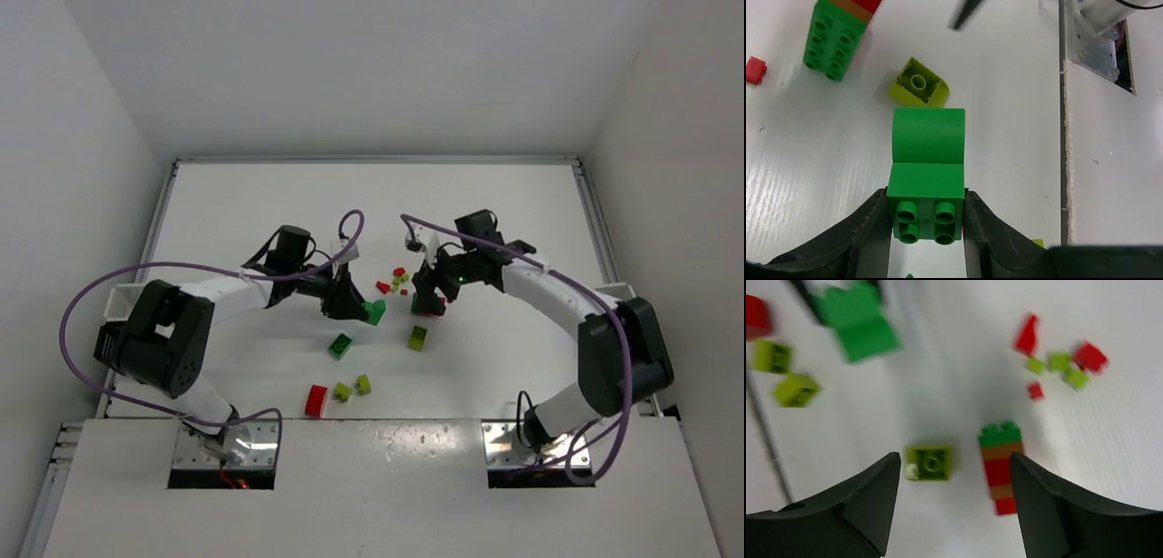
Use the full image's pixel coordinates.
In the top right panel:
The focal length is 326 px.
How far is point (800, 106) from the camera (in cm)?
23.3
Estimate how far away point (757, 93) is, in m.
0.221
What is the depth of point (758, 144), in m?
0.213
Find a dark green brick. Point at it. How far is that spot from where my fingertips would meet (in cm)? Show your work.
Where the fingertips would meet: at (927, 199), depth ≈ 14.9 cm
Dark green brick: at (927, 146), depth ≈ 14.0 cm
Ahead = object depth - fingertip depth = 14.0 - 14.9 = -0.9 cm
Right of the fingertips ≈ 0.0 cm
Down from the fingertips ≈ -2.4 cm
Total distance = sqrt(ahead^2 + right^2 + down^2) = sqrt((-0.9)^2 + 0.0^2 + (-2.4)^2) = 2.6 cm
